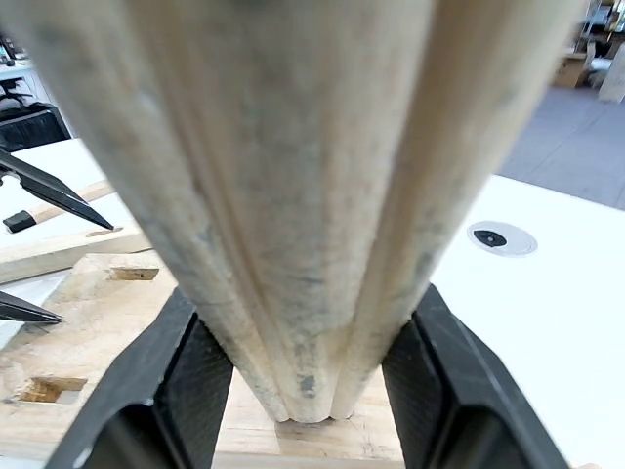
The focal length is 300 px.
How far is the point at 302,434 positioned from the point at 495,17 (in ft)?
0.430

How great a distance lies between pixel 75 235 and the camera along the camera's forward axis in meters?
0.267

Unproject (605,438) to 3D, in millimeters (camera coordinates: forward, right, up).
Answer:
(132, 136, -85)

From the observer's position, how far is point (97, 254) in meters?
0.241

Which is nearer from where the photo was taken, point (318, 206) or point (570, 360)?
point (318, 206)

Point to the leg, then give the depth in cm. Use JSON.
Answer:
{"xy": [293, 175], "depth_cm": 3.6}

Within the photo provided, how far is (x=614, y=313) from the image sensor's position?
0.595 ft

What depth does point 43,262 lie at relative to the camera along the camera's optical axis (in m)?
0.253

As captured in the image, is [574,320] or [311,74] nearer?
[311,74]

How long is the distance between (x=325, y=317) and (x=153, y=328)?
0.119ft

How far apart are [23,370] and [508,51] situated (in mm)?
236

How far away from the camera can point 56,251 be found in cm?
25.1

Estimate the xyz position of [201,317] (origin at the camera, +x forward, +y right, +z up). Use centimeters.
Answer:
(5.9, -2.2, -1.3)

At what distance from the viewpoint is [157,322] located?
0.209 ft

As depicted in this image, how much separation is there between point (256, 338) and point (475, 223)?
253 mm

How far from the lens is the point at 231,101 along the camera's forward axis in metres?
0.031

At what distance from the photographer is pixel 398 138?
0.118 feet

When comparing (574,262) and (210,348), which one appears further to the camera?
(574,262)
